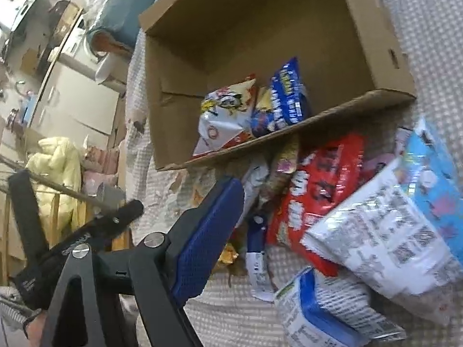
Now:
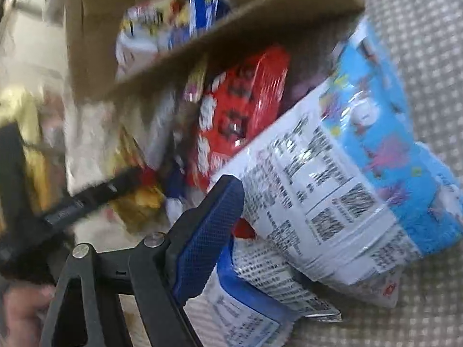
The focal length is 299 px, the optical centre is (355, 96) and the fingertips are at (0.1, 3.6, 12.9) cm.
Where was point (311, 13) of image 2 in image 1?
[379, 107]
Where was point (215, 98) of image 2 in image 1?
[307, 172]
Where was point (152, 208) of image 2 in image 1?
[225, 263]
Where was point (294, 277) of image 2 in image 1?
[370, 304]
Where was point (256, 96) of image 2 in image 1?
[340, 170]
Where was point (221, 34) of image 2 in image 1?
[310, 126]
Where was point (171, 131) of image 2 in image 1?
[258, 195]
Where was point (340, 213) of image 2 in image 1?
[413, 245]
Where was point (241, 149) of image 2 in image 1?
[332, 209]
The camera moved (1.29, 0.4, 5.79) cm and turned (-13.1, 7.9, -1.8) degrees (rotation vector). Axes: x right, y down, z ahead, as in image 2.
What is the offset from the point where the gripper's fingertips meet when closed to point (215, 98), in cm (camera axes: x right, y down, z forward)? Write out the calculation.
Match in image 1: (307, 172)
Lens distortion: too large to triangulate
Depth: about 15.1 cm
Right of the camera: about -7.7 cm
Down from the camera: about 0.2 cm
From the fingertips = (right, down, depth) - fingertips = (-7.7, 0.2, 15.1) - (0.1, 3.6, 12.9) = (-7.8, -3.4, 2.2) cm
Between the fingers? no
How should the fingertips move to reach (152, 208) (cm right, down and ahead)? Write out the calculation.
Match in image 1: (225, 263)
Lens distortion: too large to triangulate
Depth: about 19.8 cm
Right of the camera: about -17.3 cm
Down from the camera: about 9.6 cm
From the fingertips = (right, down, depth) - fingertips = (-17.3, 9.6, 19.8) - (0.1, 3.6, 12.9) = (-17.4, 6.0, 6.9) cm
Between the fingers? no
